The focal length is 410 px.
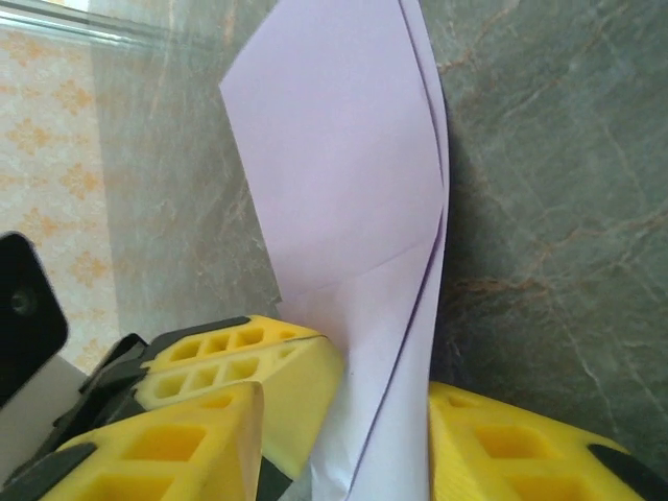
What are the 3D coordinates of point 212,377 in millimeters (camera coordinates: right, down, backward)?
(-40, 42, -131)

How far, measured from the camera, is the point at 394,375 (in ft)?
0.39

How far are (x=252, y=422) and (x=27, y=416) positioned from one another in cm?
9.6

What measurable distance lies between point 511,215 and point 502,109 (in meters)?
0.02

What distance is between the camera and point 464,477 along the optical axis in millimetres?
60

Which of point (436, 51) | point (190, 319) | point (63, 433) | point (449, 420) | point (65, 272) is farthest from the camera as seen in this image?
point (65, 272)

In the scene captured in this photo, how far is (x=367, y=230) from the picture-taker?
0.13 m

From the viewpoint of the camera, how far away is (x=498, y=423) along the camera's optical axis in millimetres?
71

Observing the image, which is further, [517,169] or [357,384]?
[357,384]

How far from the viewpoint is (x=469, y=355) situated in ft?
0.33

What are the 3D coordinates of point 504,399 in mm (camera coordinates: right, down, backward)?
(38, 35, -93)

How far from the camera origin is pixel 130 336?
18.6cm

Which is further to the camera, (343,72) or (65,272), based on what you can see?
(65,272)

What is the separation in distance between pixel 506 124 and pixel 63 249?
28.15 inches

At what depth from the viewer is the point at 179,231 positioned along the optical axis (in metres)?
0.31

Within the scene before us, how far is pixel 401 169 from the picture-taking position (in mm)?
114

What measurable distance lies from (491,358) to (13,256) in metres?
0.14
